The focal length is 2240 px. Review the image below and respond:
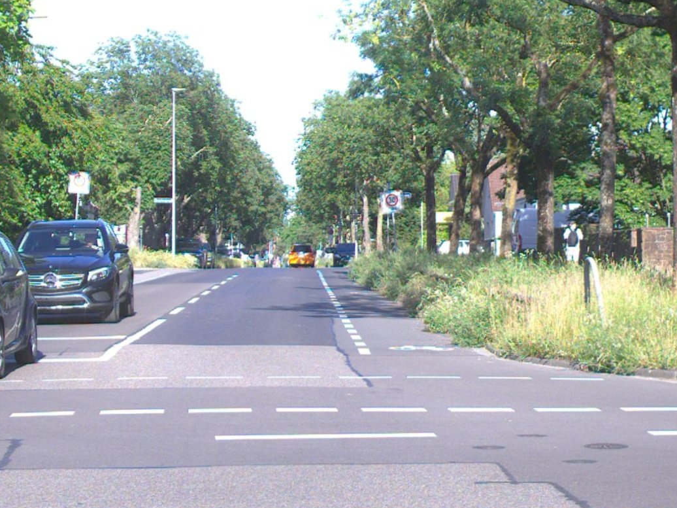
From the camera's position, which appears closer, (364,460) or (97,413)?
(364,460)

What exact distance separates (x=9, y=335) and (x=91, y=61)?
171ft

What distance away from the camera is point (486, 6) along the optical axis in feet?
151

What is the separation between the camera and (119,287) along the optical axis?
34.1 m

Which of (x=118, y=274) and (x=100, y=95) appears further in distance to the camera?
(x=100, y=95)

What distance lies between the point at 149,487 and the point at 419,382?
799cm

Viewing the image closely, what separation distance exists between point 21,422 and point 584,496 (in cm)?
586

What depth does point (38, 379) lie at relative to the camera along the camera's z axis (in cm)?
2077

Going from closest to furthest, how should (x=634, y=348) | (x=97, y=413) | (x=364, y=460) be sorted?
1. (x=364, y=460)
2. (x=97, y=413)
3. (x=634, y=348)

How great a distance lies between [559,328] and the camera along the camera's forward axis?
24.5m

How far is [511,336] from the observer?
1070 inches

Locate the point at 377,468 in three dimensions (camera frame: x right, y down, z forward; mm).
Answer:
(229, 1259, 13252)

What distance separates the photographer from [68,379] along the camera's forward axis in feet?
68.2

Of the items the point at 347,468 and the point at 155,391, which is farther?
the point at 155,391

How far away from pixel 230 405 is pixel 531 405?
2.42m

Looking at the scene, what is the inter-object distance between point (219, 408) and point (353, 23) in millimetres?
46431

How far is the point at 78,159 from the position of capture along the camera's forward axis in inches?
2785

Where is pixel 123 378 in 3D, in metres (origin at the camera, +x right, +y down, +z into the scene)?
(-2.00, 1.15, 20.79)

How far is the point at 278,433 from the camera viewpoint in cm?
1547

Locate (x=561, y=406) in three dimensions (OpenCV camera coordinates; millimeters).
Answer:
(1776, 1204, 17897)

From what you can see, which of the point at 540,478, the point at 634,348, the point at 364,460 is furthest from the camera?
the point at 634,348

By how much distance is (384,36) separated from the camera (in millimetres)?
62465

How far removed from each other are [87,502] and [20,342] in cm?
984
